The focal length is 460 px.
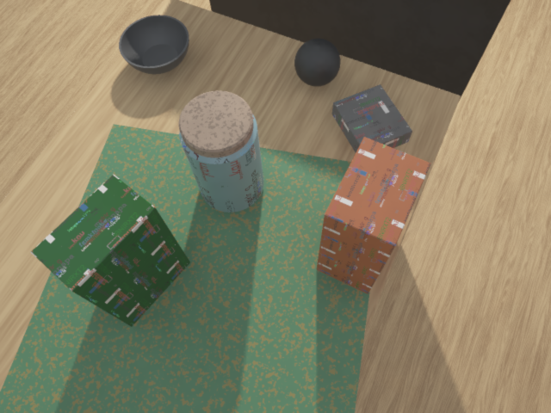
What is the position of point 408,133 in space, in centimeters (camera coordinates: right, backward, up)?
(17.9, -62.7, 9.8)

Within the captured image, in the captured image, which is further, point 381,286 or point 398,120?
point 398,120

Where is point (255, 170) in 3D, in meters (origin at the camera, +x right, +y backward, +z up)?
(-0.024, -0.550, 0.042)

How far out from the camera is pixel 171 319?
21.87 inches

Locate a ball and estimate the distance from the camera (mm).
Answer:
(317, 62), 642 mm

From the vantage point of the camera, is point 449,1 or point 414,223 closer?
point 449,1

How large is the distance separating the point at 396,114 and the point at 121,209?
0.392 meters

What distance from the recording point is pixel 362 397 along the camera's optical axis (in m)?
1.259

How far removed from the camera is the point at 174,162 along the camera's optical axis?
0.648 metres

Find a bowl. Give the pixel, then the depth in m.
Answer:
(154, 44), 0.738 m

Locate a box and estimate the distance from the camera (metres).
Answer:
[371, 119], 0.635 metres

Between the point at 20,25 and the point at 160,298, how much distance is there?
1818mm

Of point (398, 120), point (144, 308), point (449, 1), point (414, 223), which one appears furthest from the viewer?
point (414, 223)

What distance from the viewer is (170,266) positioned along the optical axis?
54.2 cm

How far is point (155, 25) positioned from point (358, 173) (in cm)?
46.6

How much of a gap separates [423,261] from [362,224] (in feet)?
3.527

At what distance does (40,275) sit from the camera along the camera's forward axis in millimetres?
587

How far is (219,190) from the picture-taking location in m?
0.550

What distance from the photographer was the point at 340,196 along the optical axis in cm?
42.9

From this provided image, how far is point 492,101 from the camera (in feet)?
5.430
